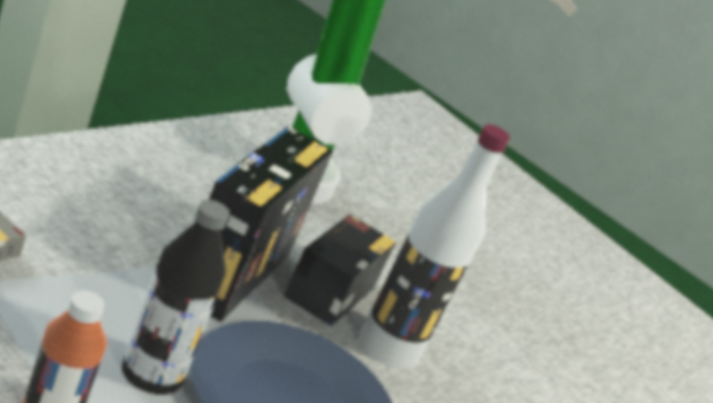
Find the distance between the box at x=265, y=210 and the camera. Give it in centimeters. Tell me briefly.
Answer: About 137 centimeters from the camera.
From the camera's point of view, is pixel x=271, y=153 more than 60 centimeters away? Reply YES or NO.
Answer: YES
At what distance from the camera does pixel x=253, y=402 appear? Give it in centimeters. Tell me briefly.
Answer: 134 centimeters, roughly.
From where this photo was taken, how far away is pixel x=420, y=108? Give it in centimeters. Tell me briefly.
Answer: About 213 centimeters from the camera.
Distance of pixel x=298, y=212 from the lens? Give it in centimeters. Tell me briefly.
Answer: Its depth is about 153 centimeters.
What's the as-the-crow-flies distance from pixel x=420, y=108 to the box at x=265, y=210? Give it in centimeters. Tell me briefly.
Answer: Close to 80 centimeters.
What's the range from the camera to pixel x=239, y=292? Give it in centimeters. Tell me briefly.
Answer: About 146 centimeters.
